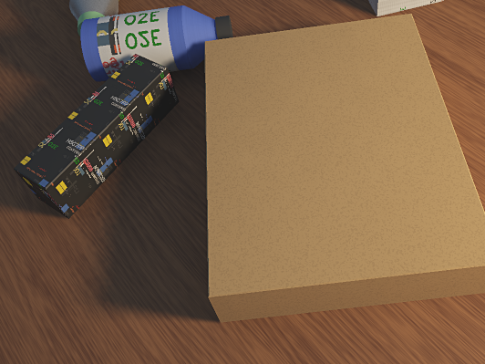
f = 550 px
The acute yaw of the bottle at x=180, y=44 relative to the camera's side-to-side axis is 4 deg.
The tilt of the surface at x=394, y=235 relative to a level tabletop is 0 deg.
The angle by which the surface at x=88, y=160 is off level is 90 deg.
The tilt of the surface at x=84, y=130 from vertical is 90 deg.
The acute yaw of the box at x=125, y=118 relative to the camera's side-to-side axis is 55 deg.
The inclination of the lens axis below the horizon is 56 deg.
